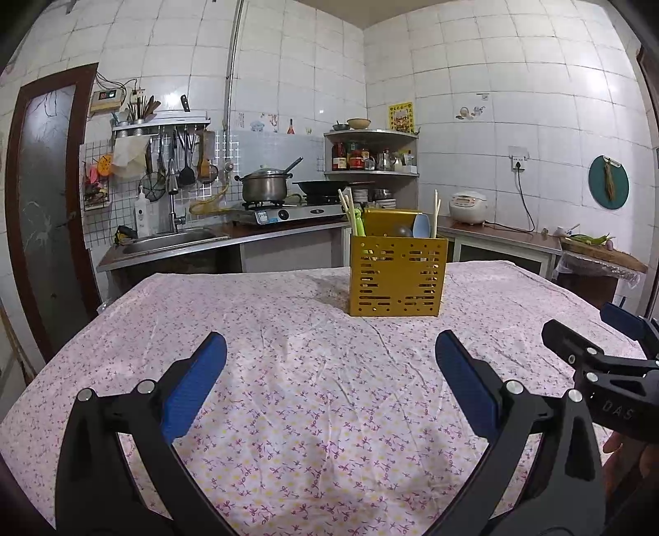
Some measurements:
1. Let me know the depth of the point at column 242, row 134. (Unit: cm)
143.6 cm.
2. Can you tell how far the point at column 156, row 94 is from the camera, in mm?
987 mm.
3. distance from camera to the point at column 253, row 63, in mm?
1313 mm.
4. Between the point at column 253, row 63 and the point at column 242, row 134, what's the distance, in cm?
57.0 cm.
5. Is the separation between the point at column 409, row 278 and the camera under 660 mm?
Yes.
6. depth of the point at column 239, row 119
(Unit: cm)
139.0 cm.
